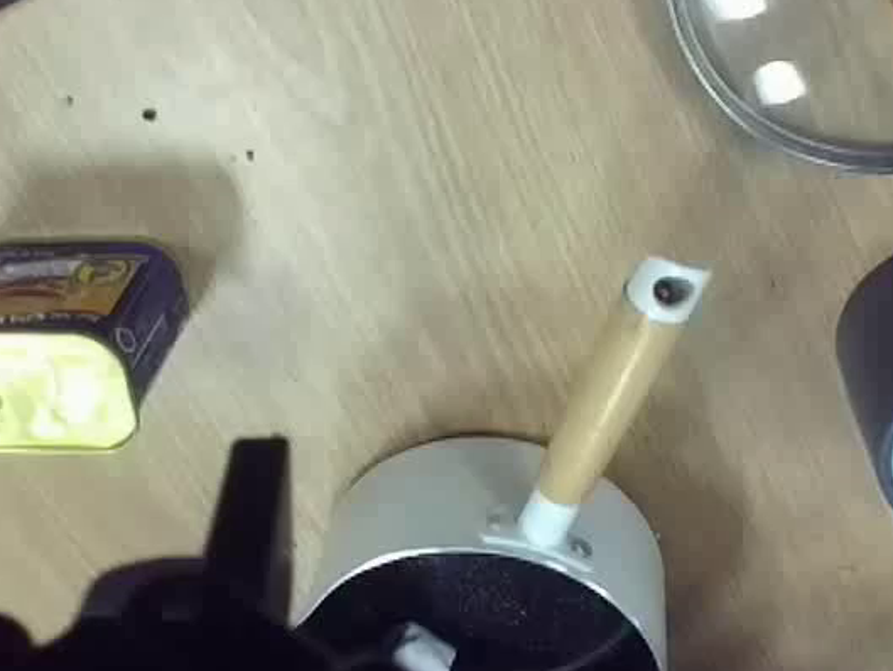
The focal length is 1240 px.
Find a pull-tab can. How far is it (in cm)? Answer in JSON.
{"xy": [43, 347], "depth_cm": 47.5}
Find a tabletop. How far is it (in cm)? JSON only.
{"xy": [407, 142], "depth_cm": 49.0}
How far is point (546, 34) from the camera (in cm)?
45.9
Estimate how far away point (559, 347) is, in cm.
53.3
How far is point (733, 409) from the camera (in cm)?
53.9
